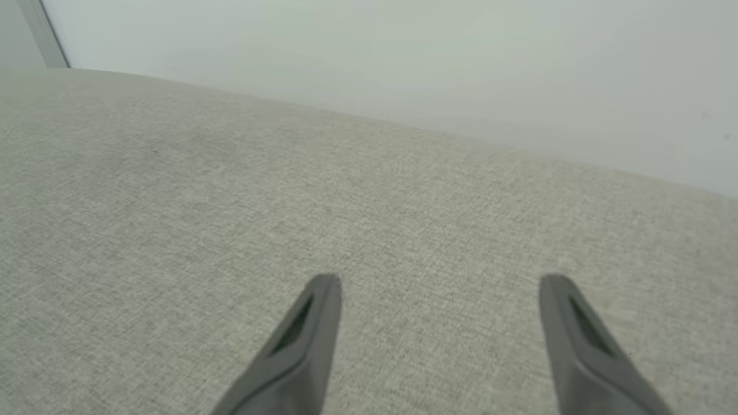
**Question:** The point at 564,346 — depth?
[a] 170 millimeters
[b] 81 millimeters
**Answer:** b

**Question:** Find the difference in distance from the camera, the pale wall seen at 556,31 versus the point at 47,395.
[a] 185 millimeters
[b] 91 millimeters
[c] 263 millimeters
[d] 130 millimeters
**Answer:** c

**Question:** In terms of distance from the camera, does the point at 30,345 exceed the point at 514,182?
[a] No
[b] Yes
**Answer:** a

**Question:** How far does the camera sit from the point at 639,330?
[a] 686 millimeters
[b] 74 millimeters
[c] 326 millimeters
[d] 155 millimeters
**Answer:** d

**Question:** Give the 3D distance separating the point at 639,330 and the pale wall seen at 556,31.
[a] 236 millimeters
[b] 166 millimeters
[c] 335 millimeters
**Answer:** c

**Question:** Let me know the depth of the point at 62,44.
[a] 459 millimeters
[b] 889 millimeters
**Answer:** b

**Question:** distance camera the point at 680,255
[a] 100 millimeters
[b] 190 millimeters
**Answer:** b

**Question:** Roughly how far is the point at 47,395 from the point at 62,44 in the actual scene?
[a] 448 millimeters
[b] 891 millimeters
[c] 113 millimeters
[d] 225 millimeters
**Answer:** b

